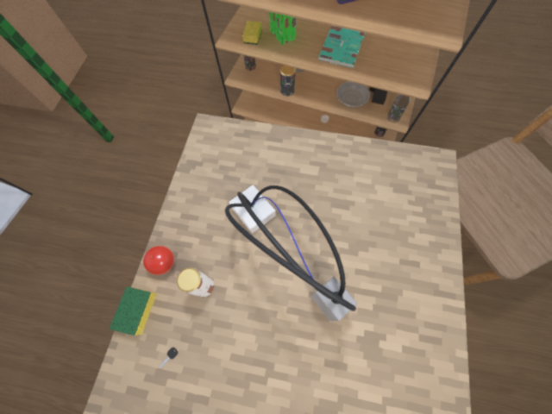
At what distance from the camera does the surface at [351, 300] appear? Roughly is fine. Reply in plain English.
The distance between the lens and the surface at [351, 300] is 0.58 meters.

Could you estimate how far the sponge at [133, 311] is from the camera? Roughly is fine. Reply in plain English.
The camera depth at the sponge at [133, 311] is 0.67 meters.

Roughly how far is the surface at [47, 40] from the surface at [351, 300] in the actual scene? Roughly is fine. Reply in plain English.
The distance of the surface at [47, 40] from the surface at [351, 300] is about 2.25 meters.

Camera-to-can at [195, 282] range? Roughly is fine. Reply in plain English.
From the lens, the can at [195, 282] is about 0.60 meters away.

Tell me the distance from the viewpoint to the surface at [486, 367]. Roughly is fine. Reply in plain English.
The camera depth at the surface at [486, 367] is 1.18 meters.

